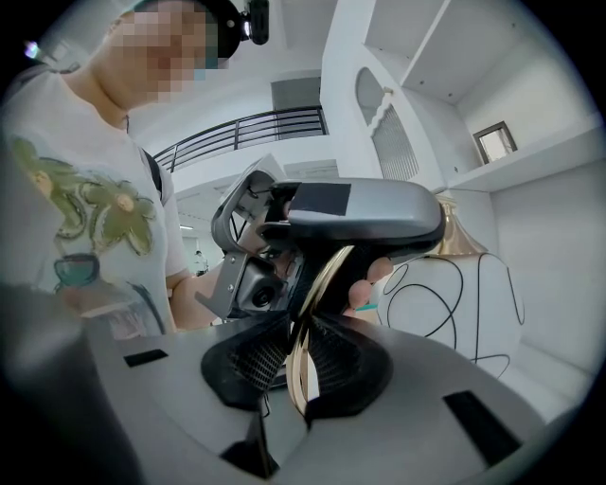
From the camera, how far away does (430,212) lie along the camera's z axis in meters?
0.062

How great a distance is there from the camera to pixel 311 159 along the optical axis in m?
1.912

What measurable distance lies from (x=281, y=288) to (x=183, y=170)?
10.391 feet

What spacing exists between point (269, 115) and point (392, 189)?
310.7 cm

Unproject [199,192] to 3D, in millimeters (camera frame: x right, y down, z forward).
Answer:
(-1927, -863, 2256)

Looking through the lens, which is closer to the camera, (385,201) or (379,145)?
(385,201)

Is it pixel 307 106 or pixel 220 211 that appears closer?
pixel 220 211

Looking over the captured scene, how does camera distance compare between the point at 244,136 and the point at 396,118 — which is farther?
the point at 244,136

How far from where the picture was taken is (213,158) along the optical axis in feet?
6.547

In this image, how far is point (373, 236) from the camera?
0.080 meters

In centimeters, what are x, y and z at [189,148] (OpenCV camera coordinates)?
(-226.0, -181.9, 212.6)

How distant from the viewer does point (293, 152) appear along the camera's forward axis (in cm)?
192.9

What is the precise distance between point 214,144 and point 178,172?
0.863 metres

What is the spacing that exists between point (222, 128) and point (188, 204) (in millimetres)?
1723

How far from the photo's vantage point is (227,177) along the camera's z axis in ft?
6.574

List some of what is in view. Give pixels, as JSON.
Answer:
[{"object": "black cord", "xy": [454, 319]}]

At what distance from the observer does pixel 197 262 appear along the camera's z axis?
12.848 feet

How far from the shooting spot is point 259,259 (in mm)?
117
